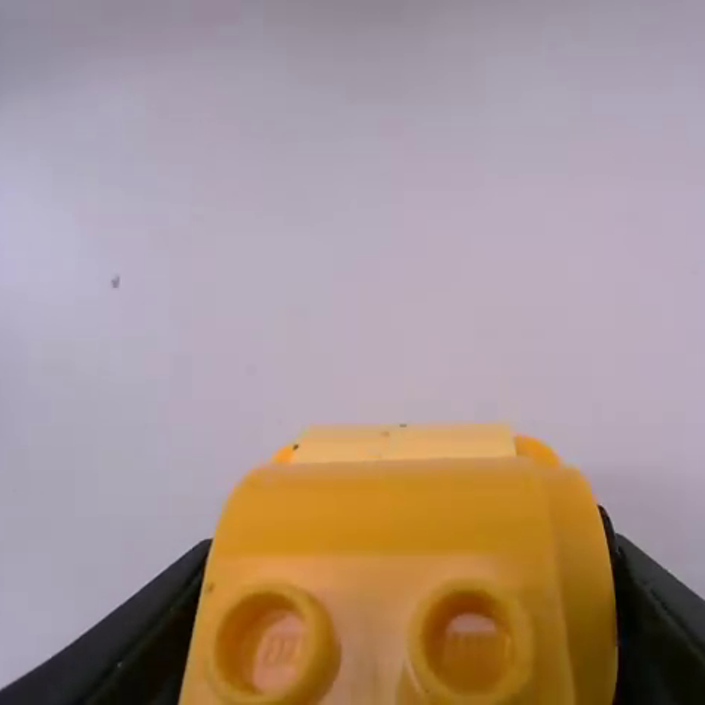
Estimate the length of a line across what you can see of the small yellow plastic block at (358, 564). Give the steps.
Real span ≈ 4.9 cm
Edges: (207, 564), (608, 564)
Span in the image = 608 − 207 = 401 px
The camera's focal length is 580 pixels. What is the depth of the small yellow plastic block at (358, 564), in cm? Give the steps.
Distance from the camera = focal length × real span / span in the image = 580 × 4.9 / 401 = 7.1 cm
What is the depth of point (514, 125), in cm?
18.1
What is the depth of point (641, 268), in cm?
14.5
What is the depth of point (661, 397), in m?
0.125
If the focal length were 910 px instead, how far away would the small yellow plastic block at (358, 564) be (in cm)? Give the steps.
Distance from the camera = focal length × real span / span in the image = 910 × 4.9 / 401 = 11.1 cm
